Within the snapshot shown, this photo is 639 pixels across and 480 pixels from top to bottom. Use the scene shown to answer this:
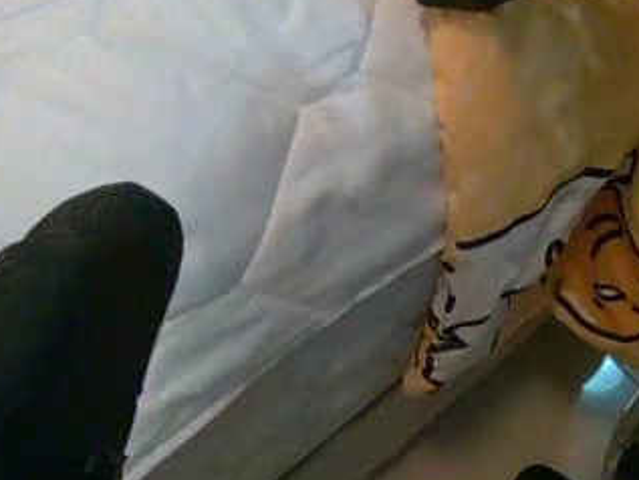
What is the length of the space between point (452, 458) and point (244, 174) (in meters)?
0.592

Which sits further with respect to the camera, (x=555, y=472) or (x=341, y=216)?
(x=555, y=472)

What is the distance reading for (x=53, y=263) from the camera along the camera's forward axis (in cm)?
7.8

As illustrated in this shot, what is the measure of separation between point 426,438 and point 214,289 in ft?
1.869

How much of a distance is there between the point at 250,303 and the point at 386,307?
10.3cm

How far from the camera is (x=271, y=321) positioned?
1.239ft

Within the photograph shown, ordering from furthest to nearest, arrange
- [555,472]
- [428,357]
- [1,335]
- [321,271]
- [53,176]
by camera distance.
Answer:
[555,472], [428,357], [321,271], [53,176], [1,335]

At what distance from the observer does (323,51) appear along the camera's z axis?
370mm

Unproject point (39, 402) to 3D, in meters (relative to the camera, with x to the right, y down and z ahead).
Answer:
(-0.022, 0.013, 0.069)

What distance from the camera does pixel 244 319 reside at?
0.368 meters

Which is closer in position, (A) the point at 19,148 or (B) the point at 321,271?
(A) the point at 19,148

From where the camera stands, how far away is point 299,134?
14.28 inches

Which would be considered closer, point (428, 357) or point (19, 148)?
point (19, 148)

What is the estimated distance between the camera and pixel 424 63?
38.7cm

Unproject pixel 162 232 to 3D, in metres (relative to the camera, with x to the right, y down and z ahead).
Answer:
(-0.018, -0.001, 0.097)

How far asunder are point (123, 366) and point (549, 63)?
346mm

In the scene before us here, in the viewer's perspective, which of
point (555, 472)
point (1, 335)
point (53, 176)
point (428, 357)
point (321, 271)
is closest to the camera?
point (1, 335)

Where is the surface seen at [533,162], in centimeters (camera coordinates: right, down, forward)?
(11.0, -4.0, 41.4)

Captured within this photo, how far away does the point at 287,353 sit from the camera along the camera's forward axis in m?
0.401

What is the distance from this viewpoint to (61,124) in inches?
13.33

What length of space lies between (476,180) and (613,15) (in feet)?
0.368

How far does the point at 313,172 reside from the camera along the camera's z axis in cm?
36.5

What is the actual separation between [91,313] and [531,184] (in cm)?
37.1
